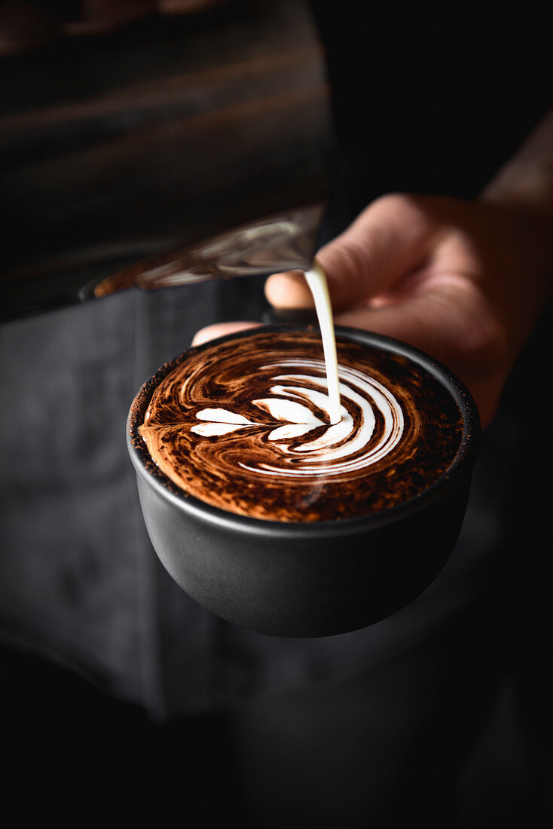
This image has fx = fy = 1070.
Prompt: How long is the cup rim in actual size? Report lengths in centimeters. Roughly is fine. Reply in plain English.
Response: Maybe 10 centimeters.

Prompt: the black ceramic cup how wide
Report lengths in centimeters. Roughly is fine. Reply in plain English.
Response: About 9 centimeters, judging by the image.

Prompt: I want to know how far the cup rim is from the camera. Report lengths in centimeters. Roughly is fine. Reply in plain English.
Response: 29 centimeters from the camera.

